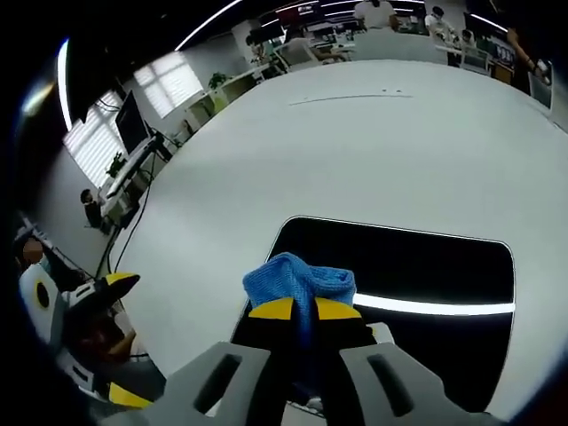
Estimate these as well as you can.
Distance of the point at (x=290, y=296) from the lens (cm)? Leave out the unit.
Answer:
10.7
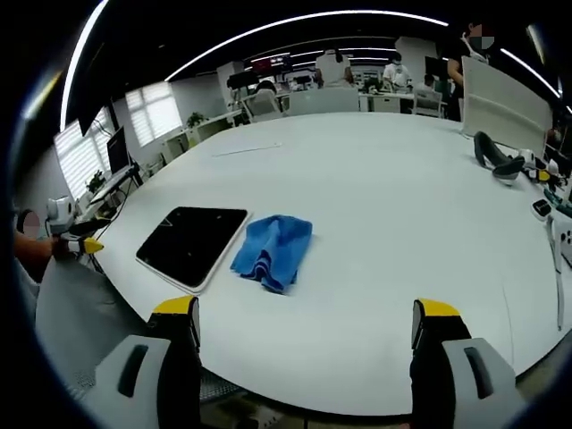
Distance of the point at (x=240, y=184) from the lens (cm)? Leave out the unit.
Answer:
40.6
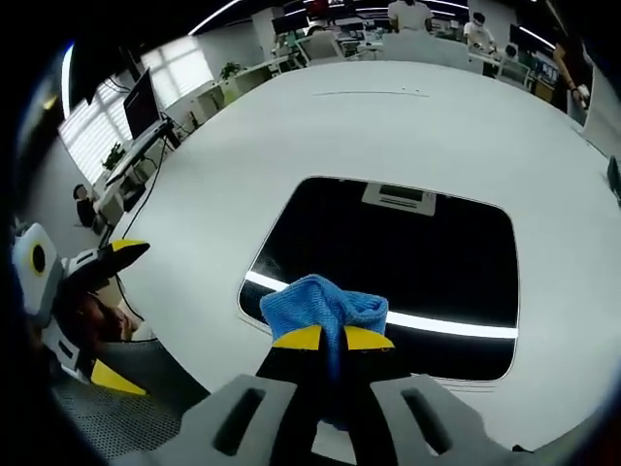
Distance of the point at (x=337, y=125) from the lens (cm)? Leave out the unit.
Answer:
31.3
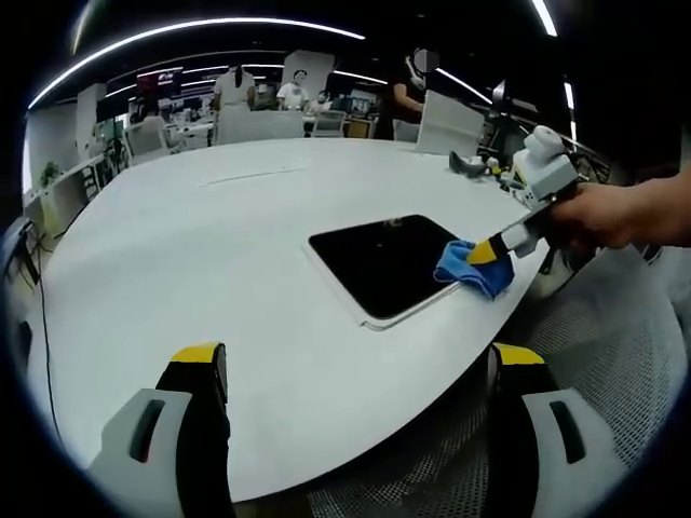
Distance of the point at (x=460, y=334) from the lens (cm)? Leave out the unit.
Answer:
21.4
